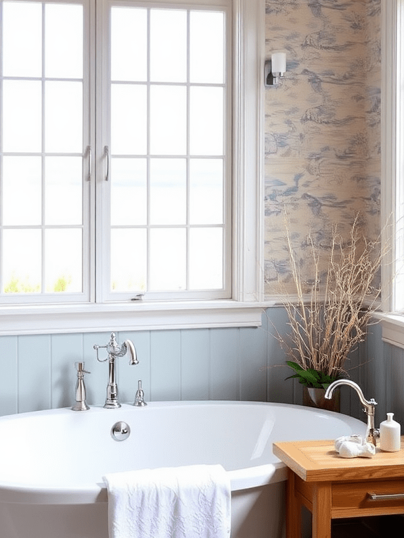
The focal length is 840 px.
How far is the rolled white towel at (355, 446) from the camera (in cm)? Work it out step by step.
Endpoints: (334, 446), (375, 446)
True size ≈ 12.2 cm
Apparent size = 375 - 334 = 41 px
Distance from the camera = focal length · true size / apparent size = 840 · 12.2 / 41 = 250.0 cm
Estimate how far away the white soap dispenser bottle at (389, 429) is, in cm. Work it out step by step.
Endpoints: (390, 412), (390, 451)
True size ≈ 12.0 cm
Apparent size = 451 - 412 = 39 px
Distance from the camera = focal length · true size / apparent size = 840 · 12.0 / 39 = 258.5 cm
